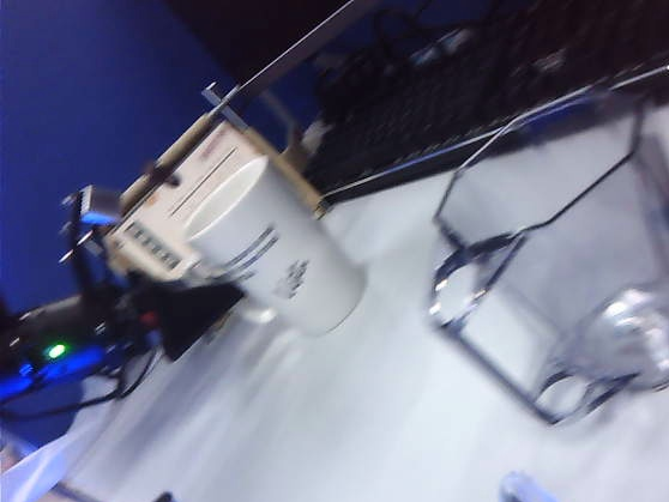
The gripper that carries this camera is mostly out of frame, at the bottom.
Q: is the white ceramic cup on the gripper's right side
A: no
Q: Compute the distance along the gripper's forward axis from the finger tips to the white ceramic cup. Round it.
A: 26 cm
